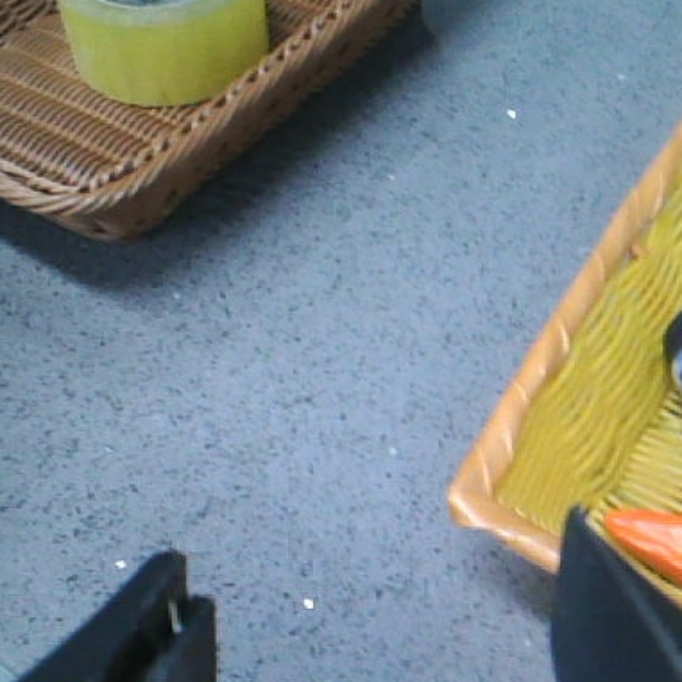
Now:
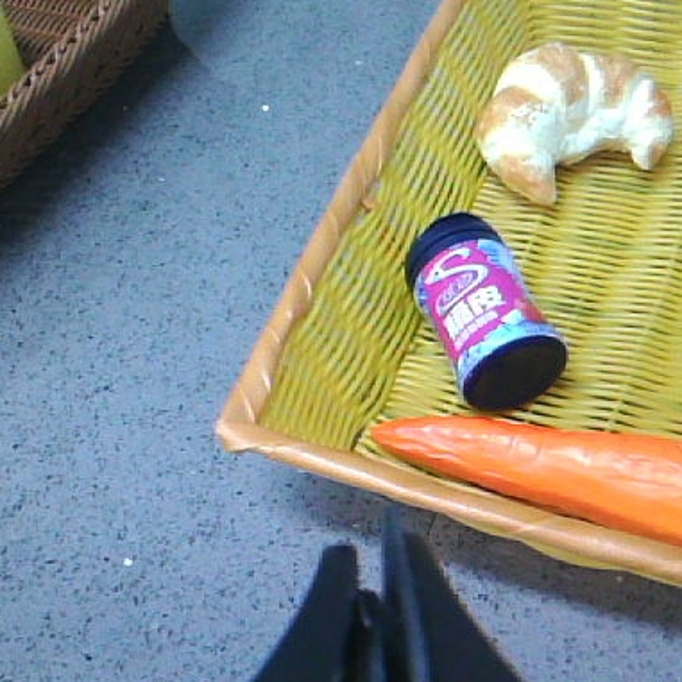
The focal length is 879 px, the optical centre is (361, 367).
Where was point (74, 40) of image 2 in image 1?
[333, 16]
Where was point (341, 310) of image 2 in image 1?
[592, 370]
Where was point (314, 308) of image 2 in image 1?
[566, 366]
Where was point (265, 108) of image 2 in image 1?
[512, 114]
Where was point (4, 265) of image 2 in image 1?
[219, 244]
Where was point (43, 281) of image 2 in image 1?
[257, 269]
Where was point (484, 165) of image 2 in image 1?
out of view
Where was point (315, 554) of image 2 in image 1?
[516, 643]
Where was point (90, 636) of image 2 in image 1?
[259, 681]
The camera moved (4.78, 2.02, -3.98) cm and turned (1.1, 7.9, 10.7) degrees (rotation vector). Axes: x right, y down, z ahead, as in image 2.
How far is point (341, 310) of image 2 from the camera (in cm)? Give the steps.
Same point in image 1: (592, 370)
Lens distortion: small
Without the rotation = (592, 370) rotated by (-1.1, -7.9, -10.7) degrees = (465, 356)
Parallax in x = 465 - 341 = 124 px
Pixels from centre = 465 - 361 = 104 px
Depth = (focal length * move right - pixels from centre * move ahead) / parallax = (879 * 4.78 - 104 * (-3.98)) / 124 = (4201.62 - (-413.92)) / 124 = 4615.54 / 124 = 37.2 cm
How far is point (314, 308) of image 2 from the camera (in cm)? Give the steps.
Same point in image 1: (566, 366)
Lens distortion: small
Without the rotation = (566, 366) rotated by (-1.1, -7.9, -10.7) degrees = (440, 357)
Parallax in x = 440 - 314 = 126 px
Pixels from centre = 440 - 361 = 79 px
Depth = (focal length * move right - pixels from centre * move ahead) / parallax = (879 * 4.78 - 79 * (-3.98)) / 126 = (4201.62 - (-314.42)) / 126 = 4516.04 / 126 = 35.8 cm
